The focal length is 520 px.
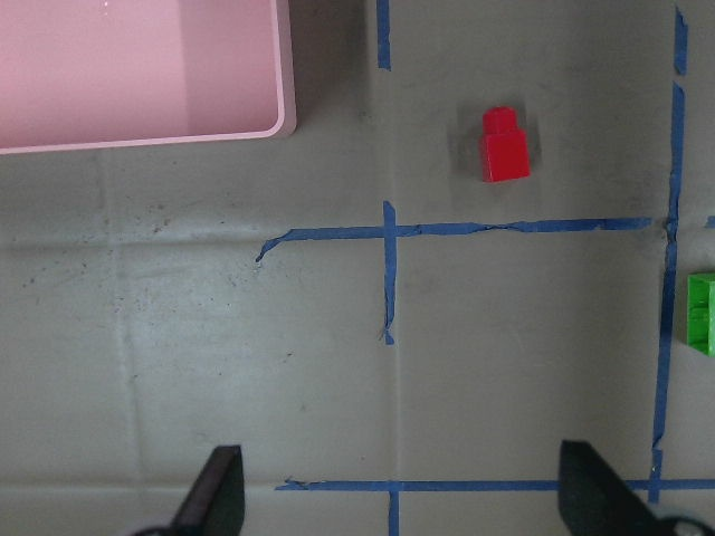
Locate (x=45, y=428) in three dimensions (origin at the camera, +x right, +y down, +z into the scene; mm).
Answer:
(-305, 155, 501)

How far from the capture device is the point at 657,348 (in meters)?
0.453

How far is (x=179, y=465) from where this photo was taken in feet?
1.639

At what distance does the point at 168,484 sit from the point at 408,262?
0.317 meters

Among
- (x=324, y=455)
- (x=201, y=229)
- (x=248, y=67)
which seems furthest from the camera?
(x=324, y=455)

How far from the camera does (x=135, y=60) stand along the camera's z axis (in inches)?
17.12

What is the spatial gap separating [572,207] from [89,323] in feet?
1.451

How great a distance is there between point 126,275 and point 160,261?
0.113 feet

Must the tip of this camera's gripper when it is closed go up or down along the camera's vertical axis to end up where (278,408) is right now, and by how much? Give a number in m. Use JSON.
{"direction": "down", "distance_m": 0.073}

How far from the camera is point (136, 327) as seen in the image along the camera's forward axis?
0.478 metres

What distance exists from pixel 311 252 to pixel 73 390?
0.266 meters

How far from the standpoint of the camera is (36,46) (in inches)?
17.22

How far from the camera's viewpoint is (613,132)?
42.5 cm

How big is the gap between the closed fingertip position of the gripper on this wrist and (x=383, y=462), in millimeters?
349

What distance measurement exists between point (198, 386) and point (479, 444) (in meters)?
0.266

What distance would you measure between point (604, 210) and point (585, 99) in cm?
9.2

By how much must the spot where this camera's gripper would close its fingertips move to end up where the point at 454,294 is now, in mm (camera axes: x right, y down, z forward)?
(71, -35, 295)

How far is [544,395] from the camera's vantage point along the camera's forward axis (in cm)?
46.6

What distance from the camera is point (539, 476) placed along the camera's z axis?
47.9 centimetres

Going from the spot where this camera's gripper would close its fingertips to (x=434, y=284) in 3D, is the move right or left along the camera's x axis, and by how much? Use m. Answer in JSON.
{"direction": "right", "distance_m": 0.053}

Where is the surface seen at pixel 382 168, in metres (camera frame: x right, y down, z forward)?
(0.019, -0.085, 0.440)

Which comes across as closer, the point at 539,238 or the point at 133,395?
the point at 539,238

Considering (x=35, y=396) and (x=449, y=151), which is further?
(x=35, y=396)

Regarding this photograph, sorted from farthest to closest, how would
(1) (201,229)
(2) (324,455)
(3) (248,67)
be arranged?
(2) (324,455) > (1) (201,229) > (3) (248,67)

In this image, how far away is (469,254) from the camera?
44.9cm

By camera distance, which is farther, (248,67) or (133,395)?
(133,395)

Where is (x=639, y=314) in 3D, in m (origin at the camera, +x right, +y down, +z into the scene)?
(0.242, 0.040, 0.449)
